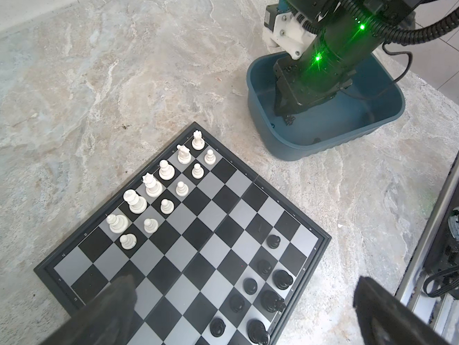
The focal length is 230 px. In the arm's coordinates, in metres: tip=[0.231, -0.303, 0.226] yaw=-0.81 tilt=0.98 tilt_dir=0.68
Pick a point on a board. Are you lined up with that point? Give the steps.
Board: at (189, 265)
Going straight down, the gripper lands at: (218, 292)
Error right in the picture ≈ -0.036 m
Error up in the picture ≈ 0.027 m
Picture right, in the arm's axes = (cos(yaw), sin(yaw)) = (cos(-0.81), sin(-0.81)) = (0.689, -0.724)
Picture up, in the arm's axes = (-sin(yaw), cos(yaw)) = (0.724, 0.689)
Move = error right × picture right + error up × picture up = -0.036 × (0.689, -0.724) + 0.027 × (0.724, 0.689) = (-0.005, 0.045) m
Target = tip + move = (0.231, -0.303) + (-0.005, 0.045) = (0.226, -0.258) m
Distance to move = √((-0.005)² + 0.045²) = 0.045 m
Lined up (within 0.02 m)? 0.045 ≥ 0.02, so no
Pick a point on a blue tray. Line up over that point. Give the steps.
Blue tray: at (342, 119)
Going straight down, the gripper lands at: (218, 292)
Error right in the picture ≈ 0.212 m
Error up in the picture ≈ 0.255 m
Picture right, in the arm's axes = (cos(yaw), sin(yaw)) = (cos(-0.81), sin(-0.81)) = (0.689, -0.724)
Picture up, in the arm's axes = (-sin(yaw), cos(yaw)) = (0.724, 0.689)
Move = error right × picture right + error up × picture up = 0.212 × (0.689, -0.724) + 0.255 × (0.724, 0.689) = (0.331, 0.022) m
Target = tip + move = (0.231, -0.303) + (0.331, 0.022) = (0.562, -0.281) m
Distance to move = √(0.331² + 0.022²) = 0.332 m
Lined up before the move (within 0.02 m)? 0.332 ≥ 0.02, so no
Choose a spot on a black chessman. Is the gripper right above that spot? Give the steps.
Black chessman: at (272, 302)
Going straight down, the gripper lands at: (218, 292)
Error right in the picture ≈ 0.062 m
Error up in the picture ≈ -0.009 m
Picture right, in the arm's axes = (cos(yaw), sin(yaw)) = (cos(-0.81), sin(-0.81)) = (0.689, -0.724)
Picture up, in the arm's axes = (-sin(yaw), cos(yaw)) = (0.724, 0.689)
Move = error right × picture right + error up × picture up = 0.062 × (0.689, -0.724) + (-0.009) × (0.724, 0.689) = (0.036, -0.051) m
Target = tip + move = (0.231, -0.303) + (0.036, -0.051) = (0.267, -0.354) m
Distance to move = √(0.036² + (-0.051)²) = 0.062 m
Lined up (within 0.02 m)? 0.062 ≥ 0.02, so no
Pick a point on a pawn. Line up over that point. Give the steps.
Pawn: at (198, 172)
Going straight down, the gripper lands at: (218, 292)
Error right in the picture ≈ -0.035 m
Error up in the picture ≈ 0.136 m
Picture right, in the arm's axes = (cos(yaw), sin(yaw)) = (cos(-0.81), sin(-0.81)) = (0.689, -0.724)
Picture up, in the arm's axes = (-sin(yaw), cos(yaw)) = (0.724, 0.689)
Move = error right × picture right + error up × picture up = -0.035 × (0.689, -0.724) + 0.136 × (0.724, 0.689) = (0.074, 0.119) m
Target = tip + move = (0.231, -0.303) + (0.074, 0.119) = (0.305, -0.184) m
Distance to move = √(0.074² + 0.119²) = 0.140 m
Lined up before the move (within 0.02 m)? 0.140 ≥ 0.02, so no
